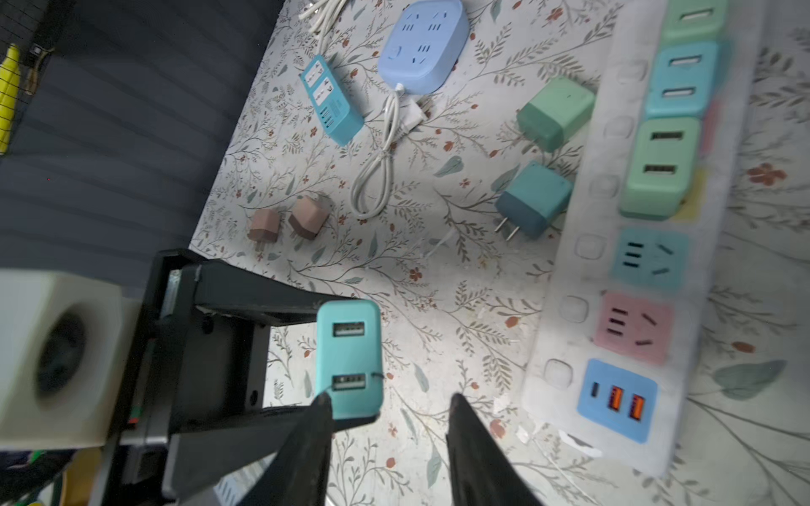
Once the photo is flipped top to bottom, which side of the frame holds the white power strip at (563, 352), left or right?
Right.
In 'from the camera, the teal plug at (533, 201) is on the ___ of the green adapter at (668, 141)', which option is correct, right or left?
Left.
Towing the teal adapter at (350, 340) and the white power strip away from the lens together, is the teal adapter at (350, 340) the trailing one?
Yes.
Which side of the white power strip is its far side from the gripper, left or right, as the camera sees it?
Right.
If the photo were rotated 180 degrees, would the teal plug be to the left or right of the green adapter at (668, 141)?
Right.
